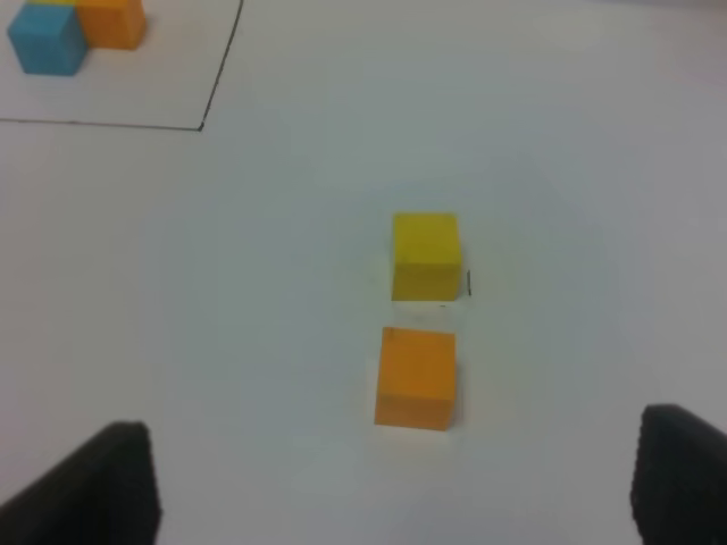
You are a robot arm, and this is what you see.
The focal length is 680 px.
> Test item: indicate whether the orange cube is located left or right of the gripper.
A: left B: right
B
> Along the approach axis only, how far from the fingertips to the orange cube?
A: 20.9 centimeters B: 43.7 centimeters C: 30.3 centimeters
A
